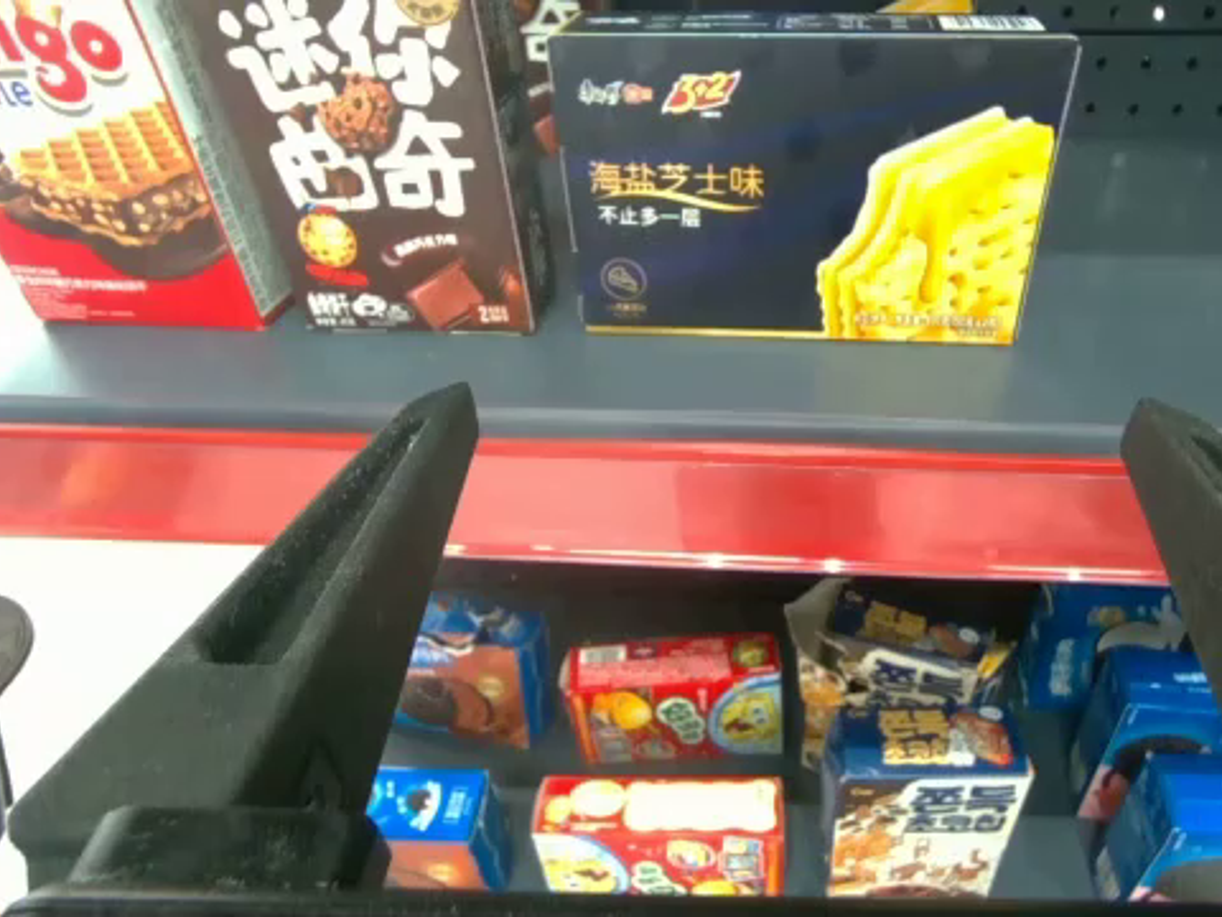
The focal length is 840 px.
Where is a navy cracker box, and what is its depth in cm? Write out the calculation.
Pixel: (808, 177)
Endpoints: (562, 168), (1051, 184)
Apparent span = √((1051 - 562)² + (184 - 168)²) = 489 px
Physical span ≈ 15.6 cm
Distance = focal length · physical span / apparent span = 840 · 15.6 / 489 = 26.8 cm
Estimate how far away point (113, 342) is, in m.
0.31
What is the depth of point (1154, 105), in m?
0.48
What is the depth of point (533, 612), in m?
0.58
